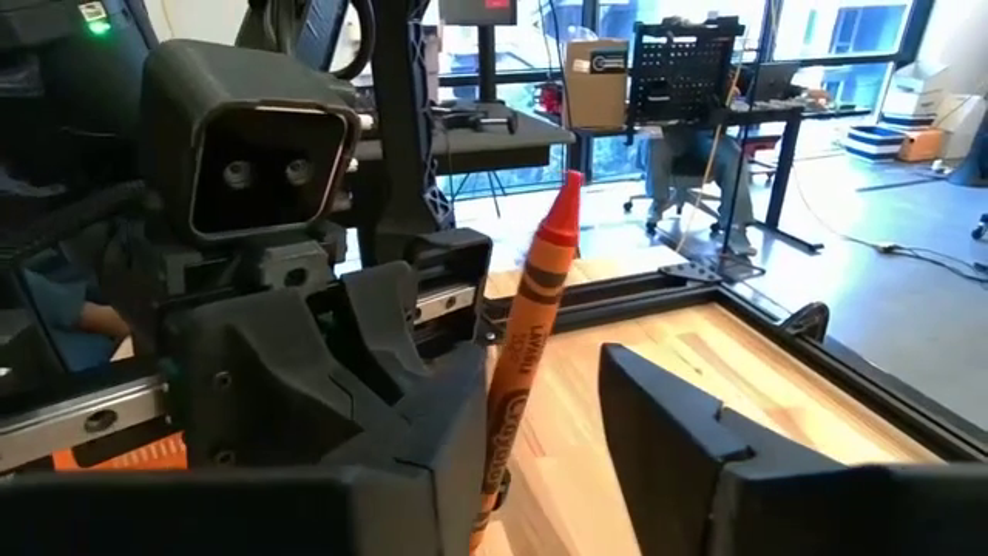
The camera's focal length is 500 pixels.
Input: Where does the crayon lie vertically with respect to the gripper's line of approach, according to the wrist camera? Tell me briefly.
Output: Estimate: 3.1 centimetres up.
